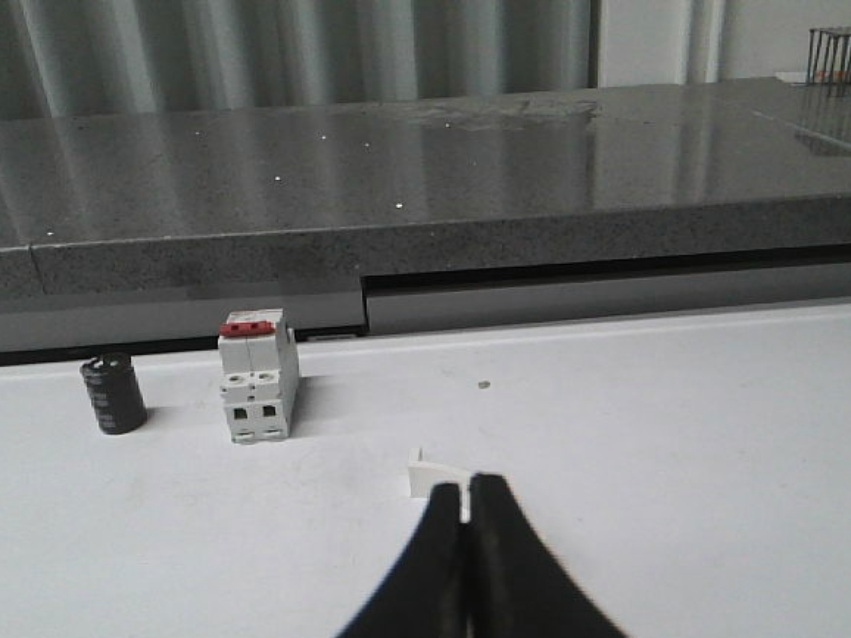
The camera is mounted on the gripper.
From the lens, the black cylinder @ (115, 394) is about 46.8 centimetres away.
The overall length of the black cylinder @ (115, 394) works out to 5.2 centimetres.
